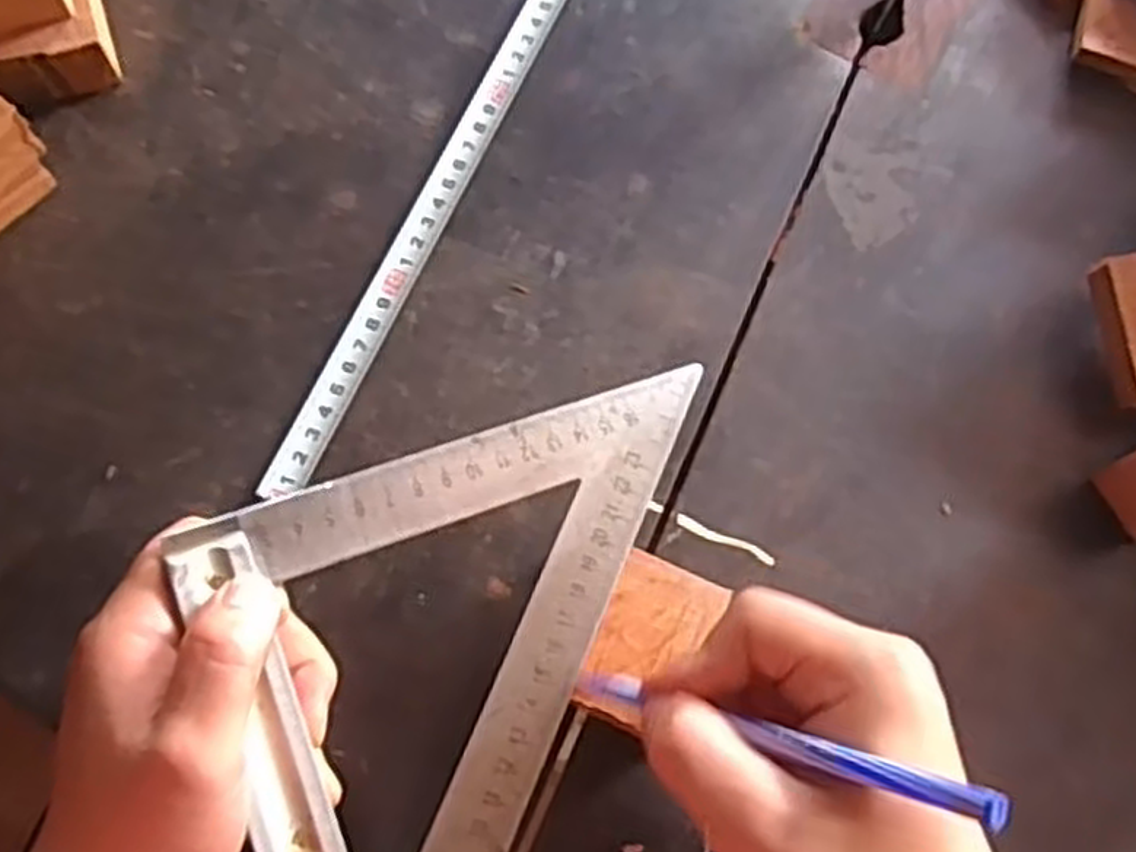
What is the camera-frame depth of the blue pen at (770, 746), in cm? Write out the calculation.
Edges: (578, 684), (1010, 818)
Actual size across the view ~ 12.6 cm
Size in pixels = sqrt((1010 - 578)**2 + (818 - 684)**2) = 452 px
Focal length ~ 1060 px
Distance = focal length * actual size / size in pixels = 1060 * 12.6 / 452 = 29.5 cm
